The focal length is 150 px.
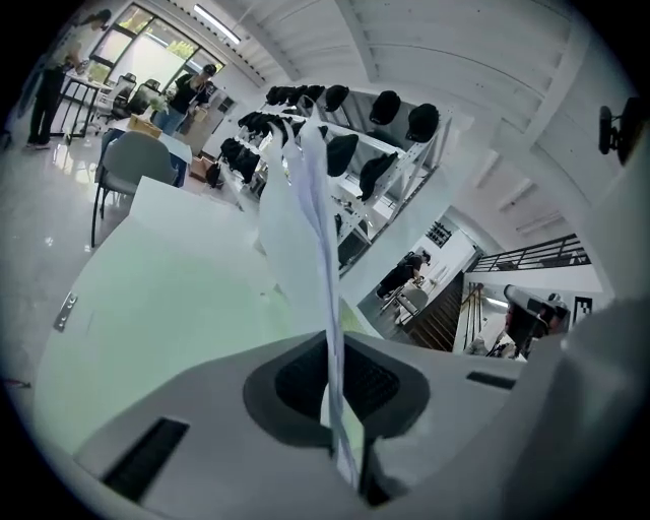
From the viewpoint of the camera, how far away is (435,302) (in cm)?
239.8

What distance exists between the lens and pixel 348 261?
4.501ft

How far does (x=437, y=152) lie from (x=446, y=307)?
4036 mm

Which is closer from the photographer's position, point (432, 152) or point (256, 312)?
point (256, 312)

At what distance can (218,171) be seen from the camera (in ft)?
4.56

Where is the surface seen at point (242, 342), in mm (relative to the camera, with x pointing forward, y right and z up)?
(186, -121, -123)

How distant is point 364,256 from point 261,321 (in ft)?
3.11

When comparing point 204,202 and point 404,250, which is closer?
point 204,202

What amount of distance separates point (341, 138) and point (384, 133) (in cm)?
43.7

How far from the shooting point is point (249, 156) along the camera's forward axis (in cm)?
110.3

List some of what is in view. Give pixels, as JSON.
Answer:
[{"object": "folder", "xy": [317, 203]}]

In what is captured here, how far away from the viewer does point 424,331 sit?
104.86 inches

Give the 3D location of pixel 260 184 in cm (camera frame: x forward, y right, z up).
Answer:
(131.7, -63.6, 69.8)

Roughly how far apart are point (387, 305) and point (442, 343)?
5.344 feet

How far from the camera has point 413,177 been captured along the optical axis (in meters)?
0.81

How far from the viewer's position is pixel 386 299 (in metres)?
3.30

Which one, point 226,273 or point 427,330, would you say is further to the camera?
point 427,330

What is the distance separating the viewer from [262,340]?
21.2cm
